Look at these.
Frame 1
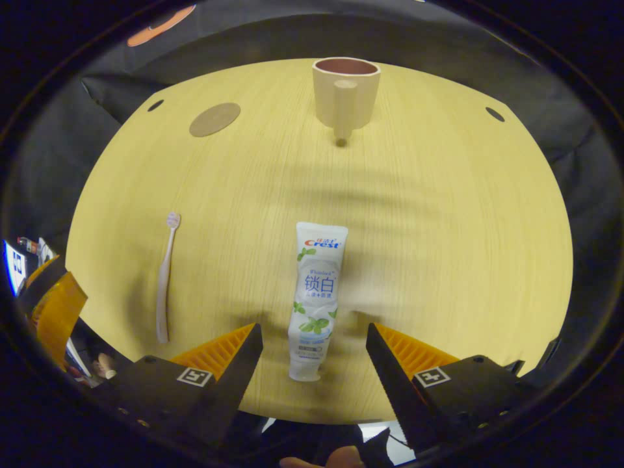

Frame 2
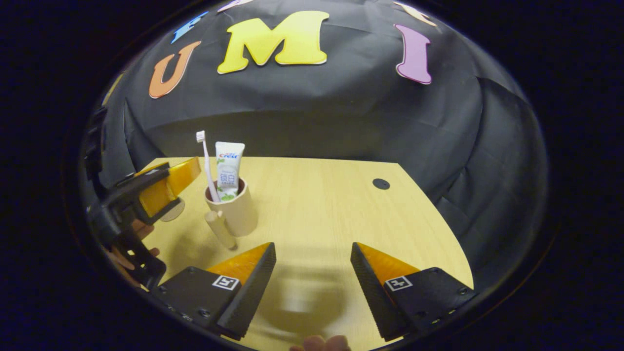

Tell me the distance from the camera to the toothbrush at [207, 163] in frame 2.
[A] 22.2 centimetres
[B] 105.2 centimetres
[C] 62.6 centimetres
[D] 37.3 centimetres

[A] 22.2 centimetres

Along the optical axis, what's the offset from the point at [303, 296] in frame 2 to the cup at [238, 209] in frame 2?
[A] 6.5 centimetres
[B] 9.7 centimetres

[A] 6.5 centimetres

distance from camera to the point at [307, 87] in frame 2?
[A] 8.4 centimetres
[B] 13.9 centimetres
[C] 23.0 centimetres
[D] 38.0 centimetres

[D] 38.0 centimetres

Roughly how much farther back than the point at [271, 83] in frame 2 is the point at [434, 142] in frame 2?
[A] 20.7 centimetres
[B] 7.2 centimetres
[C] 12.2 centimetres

[C] 12.2 centimetres

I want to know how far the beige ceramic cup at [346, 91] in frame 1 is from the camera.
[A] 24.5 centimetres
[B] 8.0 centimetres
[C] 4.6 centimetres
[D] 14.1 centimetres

[D] 14.1 centimetres

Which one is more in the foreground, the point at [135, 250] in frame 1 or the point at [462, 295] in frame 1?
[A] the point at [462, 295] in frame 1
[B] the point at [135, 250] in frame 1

[A] the point at [462, 295] in frame 1

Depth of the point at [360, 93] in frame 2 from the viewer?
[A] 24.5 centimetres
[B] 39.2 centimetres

[B] 39.2 centimetres

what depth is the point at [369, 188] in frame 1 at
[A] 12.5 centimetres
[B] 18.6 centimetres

[B] 18.6 centimetres

